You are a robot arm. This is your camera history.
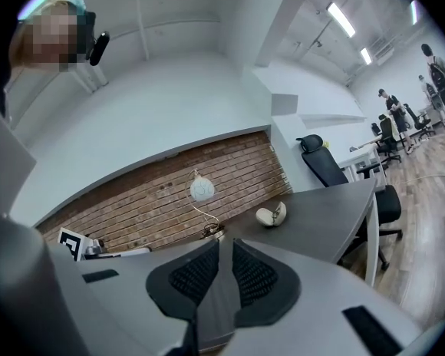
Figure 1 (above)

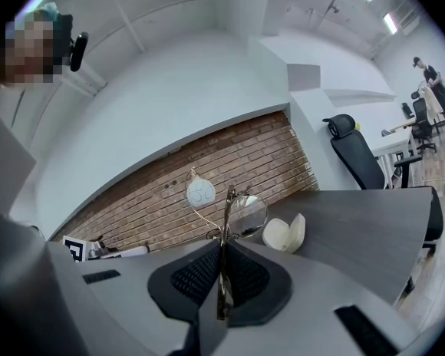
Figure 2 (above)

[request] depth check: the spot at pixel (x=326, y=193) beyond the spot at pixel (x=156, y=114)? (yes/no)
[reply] no
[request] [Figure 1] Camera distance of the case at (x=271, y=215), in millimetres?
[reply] Roughly 491 millimeters from the viewpoint.
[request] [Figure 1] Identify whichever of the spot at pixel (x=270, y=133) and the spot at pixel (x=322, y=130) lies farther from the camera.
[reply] That's the spot at pixel (x=322, y=130).
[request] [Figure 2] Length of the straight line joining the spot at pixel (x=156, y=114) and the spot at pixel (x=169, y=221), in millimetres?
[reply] 836 millimeters or so.
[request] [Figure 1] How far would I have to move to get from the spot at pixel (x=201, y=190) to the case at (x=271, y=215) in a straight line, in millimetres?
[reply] 360 millimeters or so.
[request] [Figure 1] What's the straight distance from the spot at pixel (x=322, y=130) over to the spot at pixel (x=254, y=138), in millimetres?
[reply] About 1358 millimeters apart.
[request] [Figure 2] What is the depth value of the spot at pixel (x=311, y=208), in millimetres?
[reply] Estimated at 443 millimeters.
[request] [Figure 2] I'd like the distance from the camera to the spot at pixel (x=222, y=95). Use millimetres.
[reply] The spot at pixel (x=222, y=95) sits about 776 millimeters away.
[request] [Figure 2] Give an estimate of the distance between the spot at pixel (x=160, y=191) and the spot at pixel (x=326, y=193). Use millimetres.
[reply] The distance is about 1116 millimeters.
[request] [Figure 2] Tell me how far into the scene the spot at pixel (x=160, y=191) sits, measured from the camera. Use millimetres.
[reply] 852 millimeters from the camera.
